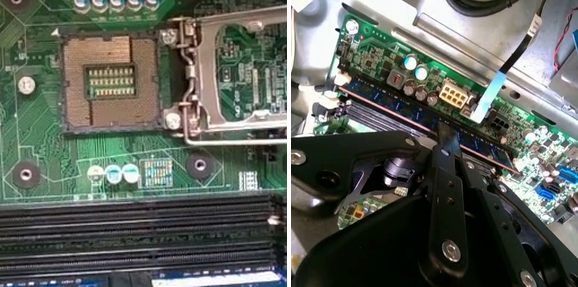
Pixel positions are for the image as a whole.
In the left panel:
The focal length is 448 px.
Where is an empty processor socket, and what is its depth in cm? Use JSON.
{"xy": [111, 81], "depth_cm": 19.0}
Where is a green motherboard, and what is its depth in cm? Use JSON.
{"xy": [17, 132], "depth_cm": 19.0}
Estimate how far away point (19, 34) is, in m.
0.19
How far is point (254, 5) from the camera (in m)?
0.19
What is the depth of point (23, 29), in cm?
18.9
